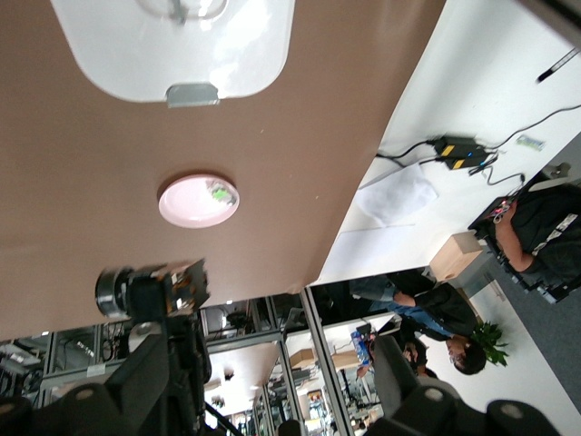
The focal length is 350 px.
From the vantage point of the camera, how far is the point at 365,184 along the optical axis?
0.960m

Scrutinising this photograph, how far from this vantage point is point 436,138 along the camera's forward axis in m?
0.874

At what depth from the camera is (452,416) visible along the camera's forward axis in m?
0.098

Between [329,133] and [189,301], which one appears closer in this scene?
[189,301]

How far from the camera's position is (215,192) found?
31.55 inches

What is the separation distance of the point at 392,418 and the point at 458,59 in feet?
2.525

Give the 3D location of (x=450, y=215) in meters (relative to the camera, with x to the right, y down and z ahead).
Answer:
(0.560, -0.022, 1.249)

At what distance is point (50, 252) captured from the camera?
840mm

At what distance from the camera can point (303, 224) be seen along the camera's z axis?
3.387ft

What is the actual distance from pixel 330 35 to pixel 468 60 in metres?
0.316

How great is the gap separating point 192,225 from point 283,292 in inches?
25.32

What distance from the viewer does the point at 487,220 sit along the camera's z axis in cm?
135.1

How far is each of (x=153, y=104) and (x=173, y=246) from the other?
1.488 feet

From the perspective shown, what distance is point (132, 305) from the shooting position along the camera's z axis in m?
0.296

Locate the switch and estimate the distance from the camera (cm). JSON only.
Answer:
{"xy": [186, 283], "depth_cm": 30.7}

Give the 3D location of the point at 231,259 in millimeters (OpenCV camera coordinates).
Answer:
(-190, 116, 1089)

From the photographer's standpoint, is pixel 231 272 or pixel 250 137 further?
pixel 231 272

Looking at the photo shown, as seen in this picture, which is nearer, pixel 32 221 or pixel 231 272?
pixel 32 221
